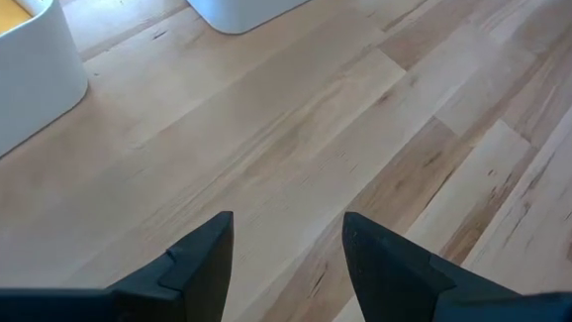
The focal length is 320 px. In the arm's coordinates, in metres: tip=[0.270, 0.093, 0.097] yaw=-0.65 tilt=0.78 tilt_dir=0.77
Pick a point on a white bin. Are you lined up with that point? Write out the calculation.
White bin: at (17, 84)
Going straight down, the gripper lands at: (256, 272)
Offset right in the picture ≈ -0.149 m
Offset up in the picture ≈ 0.097 m
Picture right, in the arm's axes = (cos(yaw), sin(yaw)) = (cos(-0.65), sin(-0.65)) = (0.796, -0.605)
Picture up, in the arm's axes = (-sin(yaw), cos(yaw)) = (0.605, 0.796)
Move = offset right * picture right + offset up * picture up = -0.149 * (0.796, -0.605) + 0.097 * (0.605, 0.796) = (-0.060, 0.167) m
Target = tip + move = (0.270, 0.093) + (-0.060, 0.167) = (0.210, 0.260) m
Distance to move = sqrt((-0.060)^2 + 0.167^2) = 0.177 m
Lined up (within 0.02 m)? 0.177 >= 0.02, so no
